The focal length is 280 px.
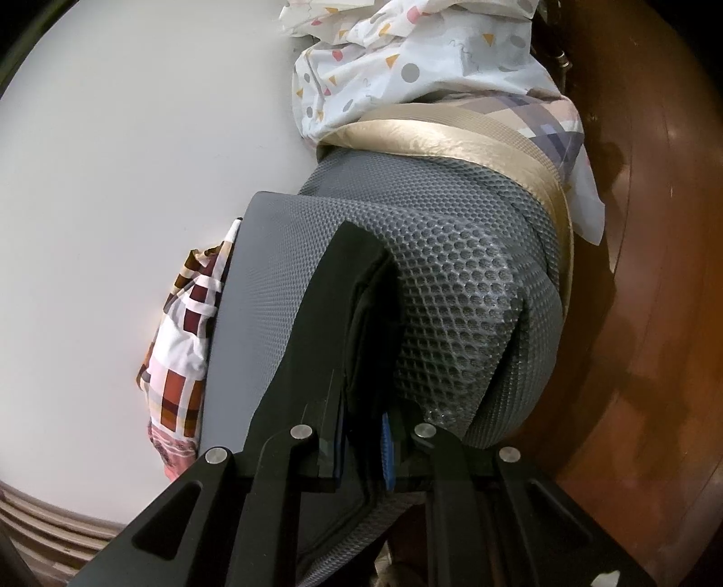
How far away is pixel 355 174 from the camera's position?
0.319m

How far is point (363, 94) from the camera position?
0.352m

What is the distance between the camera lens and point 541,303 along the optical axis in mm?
115

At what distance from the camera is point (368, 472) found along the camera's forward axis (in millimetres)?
99

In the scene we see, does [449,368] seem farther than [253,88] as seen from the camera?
No

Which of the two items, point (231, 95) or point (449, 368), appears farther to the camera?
point (231, 95)

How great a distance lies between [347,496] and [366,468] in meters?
0.017

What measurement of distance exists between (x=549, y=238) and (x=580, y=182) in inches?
6.96

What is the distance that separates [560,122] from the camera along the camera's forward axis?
18.3 cm

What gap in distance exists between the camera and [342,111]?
1.370ft

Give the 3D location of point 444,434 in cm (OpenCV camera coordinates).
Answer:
(2.6, 4.0, 7.7)

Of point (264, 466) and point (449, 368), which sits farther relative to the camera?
point (449, 368)

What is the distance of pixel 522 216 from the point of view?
18.4cm

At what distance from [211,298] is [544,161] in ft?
1.947

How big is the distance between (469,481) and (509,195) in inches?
8.05

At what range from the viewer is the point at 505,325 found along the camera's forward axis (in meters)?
0.098

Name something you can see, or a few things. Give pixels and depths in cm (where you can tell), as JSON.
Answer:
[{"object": "white printed sheet", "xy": [406, 59]}, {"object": "checked cloth", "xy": [190, 325], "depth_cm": 51.3}, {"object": "black pants", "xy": [356, 289]}, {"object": "mattress", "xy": [452, 280], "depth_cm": 11.7}]

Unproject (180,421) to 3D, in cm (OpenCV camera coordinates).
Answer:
(-42.3, 27.1, 50.5)
